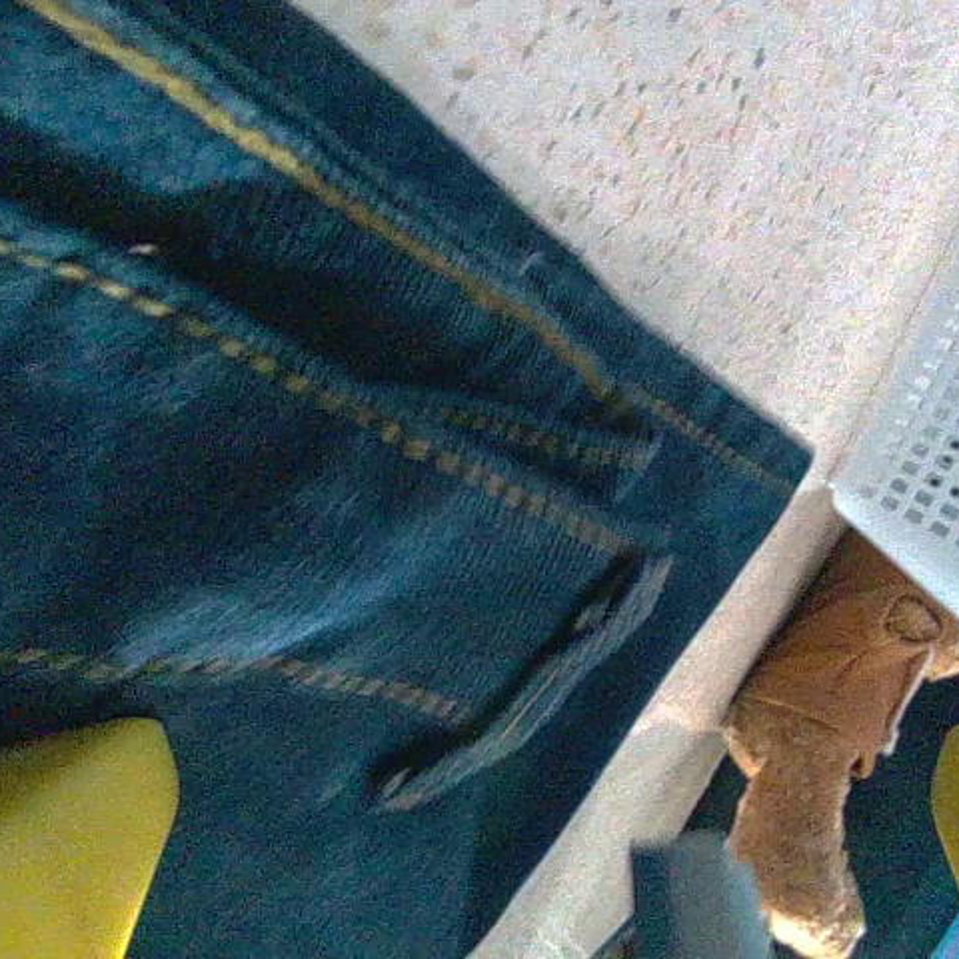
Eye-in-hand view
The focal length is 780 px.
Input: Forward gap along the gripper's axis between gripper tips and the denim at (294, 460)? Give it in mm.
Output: 15 millimeters more.
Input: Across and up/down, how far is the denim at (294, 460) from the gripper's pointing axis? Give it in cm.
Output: It's 3.0 centimeters left and 3.3 centimeters up in the gripper's frame.
